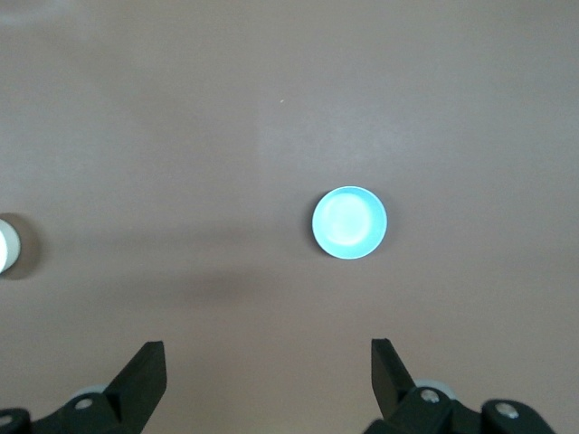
**Question:** Please report the distance between the lens and pixel (270,194). Tell me briefly.
**Answer:** The depth is 61.1 centimeters.

**Question:** Please report the distance between the lens and pixel (202,67). Tell me briefly.
**Answer:** The depth is 59.0 centimeters.

**Question:** Please report the distance between the lens and pixel (527,92). Tell me briefly.
**Answer:** The depth is 59.2 centimeters.

**Question:** Please report the distance between the lens and pixel (301,174). Tell me briefly.
**Answer:** The depth is 60.8 centimeters.

**Question:** Please report the distance between the lens and pixel (286,183). Tell me briefly.
**Answer:** The depth is 60.9 centimeters.

